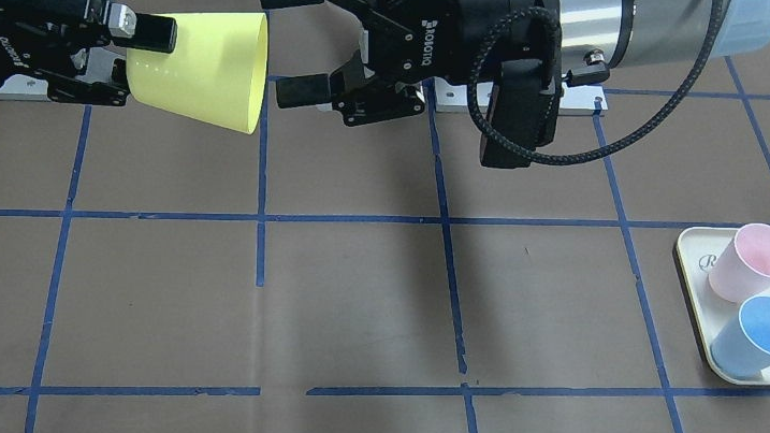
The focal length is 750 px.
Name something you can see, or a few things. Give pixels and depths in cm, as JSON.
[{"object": "beige plastic tray", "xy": [759, 318], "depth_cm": 87.5}, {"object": "blue cup off tray corner", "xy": [766, 331], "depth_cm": 87.7}, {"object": "pink cup", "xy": [756, 255], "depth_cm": 92.3}]
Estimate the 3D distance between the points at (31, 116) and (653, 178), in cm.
86.4
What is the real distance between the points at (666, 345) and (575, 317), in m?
0.112
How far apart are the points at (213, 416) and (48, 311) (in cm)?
24.2
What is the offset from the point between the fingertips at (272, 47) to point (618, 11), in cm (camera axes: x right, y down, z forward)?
21.0, -1.0, -3.7
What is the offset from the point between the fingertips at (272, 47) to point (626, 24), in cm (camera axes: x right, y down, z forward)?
21.7, -0.4, -3.3
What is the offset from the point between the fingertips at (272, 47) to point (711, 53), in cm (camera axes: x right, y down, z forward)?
27.9, 0.7, -1.2
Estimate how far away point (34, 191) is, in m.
0.976
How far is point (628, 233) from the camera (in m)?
0.983
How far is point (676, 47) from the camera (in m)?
0.466
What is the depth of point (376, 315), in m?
0.904
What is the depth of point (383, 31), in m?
0.459
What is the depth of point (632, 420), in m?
0.854
